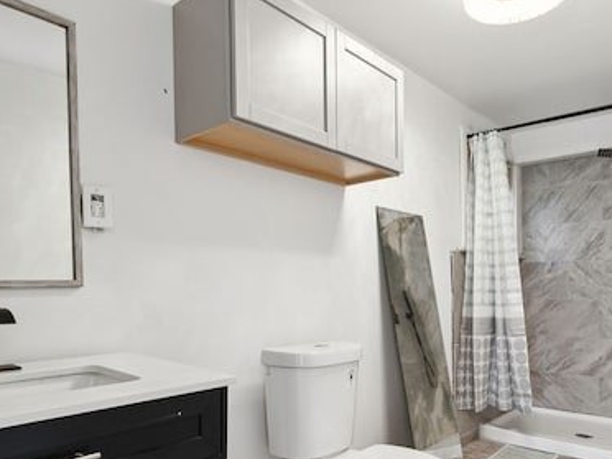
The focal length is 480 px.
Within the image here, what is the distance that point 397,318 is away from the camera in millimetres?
2558

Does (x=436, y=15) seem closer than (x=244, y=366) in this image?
No

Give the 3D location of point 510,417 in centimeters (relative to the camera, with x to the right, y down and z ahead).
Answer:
(159, 146, 348)

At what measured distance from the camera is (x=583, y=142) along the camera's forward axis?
3289 millimetres

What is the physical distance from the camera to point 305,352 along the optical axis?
173cm

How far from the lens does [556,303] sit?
11.9 ft

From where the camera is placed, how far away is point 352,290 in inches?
93.9

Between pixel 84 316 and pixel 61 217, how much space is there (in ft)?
0.97

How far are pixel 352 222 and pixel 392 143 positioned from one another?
1.57ft

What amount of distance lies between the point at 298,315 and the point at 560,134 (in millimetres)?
2526

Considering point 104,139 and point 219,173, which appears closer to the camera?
point 104,139

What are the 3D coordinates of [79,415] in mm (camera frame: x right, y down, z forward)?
(-426, 355, 913)

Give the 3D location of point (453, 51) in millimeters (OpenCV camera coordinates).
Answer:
(810, -958, 2633)

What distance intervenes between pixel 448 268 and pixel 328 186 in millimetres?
1218

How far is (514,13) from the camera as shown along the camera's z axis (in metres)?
1.93

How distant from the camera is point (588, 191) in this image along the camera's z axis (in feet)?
11.7

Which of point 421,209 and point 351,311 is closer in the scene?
point 351,311

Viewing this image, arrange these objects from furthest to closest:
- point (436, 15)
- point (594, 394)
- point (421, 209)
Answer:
point (594, 394) > point (421, 209) > point (436, 15)

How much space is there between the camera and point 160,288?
1636mm

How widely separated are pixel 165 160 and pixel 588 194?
3238mm

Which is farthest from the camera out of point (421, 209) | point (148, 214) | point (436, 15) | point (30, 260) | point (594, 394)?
point (594, 394)

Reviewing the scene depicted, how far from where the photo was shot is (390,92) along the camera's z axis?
215cm

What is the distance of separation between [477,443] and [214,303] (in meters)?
2.31
